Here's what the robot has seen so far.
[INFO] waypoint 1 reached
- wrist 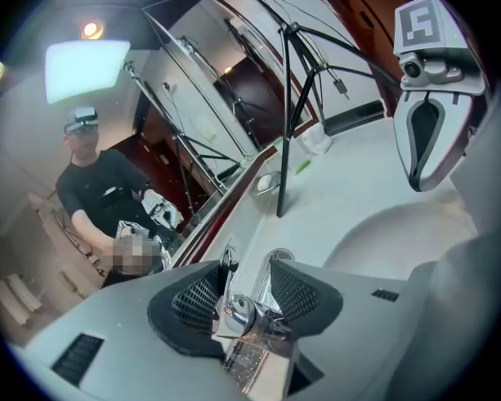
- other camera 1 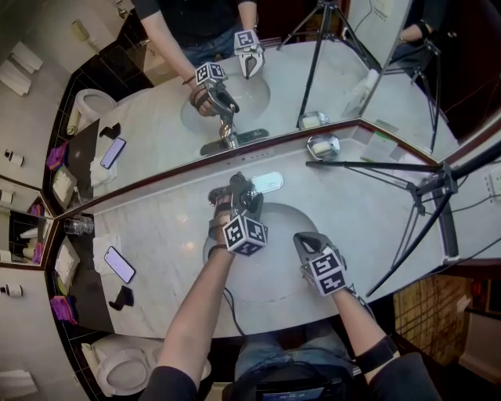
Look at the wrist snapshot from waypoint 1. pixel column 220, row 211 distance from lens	255 mm
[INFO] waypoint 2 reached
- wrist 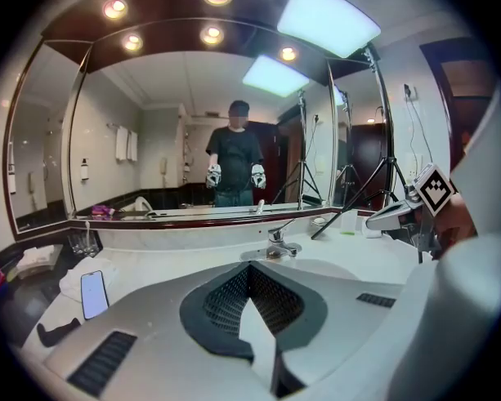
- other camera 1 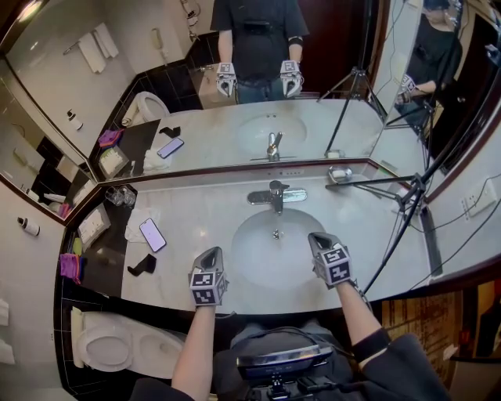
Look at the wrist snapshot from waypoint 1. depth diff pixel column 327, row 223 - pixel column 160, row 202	-233 mm
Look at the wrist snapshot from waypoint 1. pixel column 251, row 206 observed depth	334 mm
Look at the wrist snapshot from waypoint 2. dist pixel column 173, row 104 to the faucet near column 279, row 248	2159 mm
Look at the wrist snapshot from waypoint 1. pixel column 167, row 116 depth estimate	446 mm
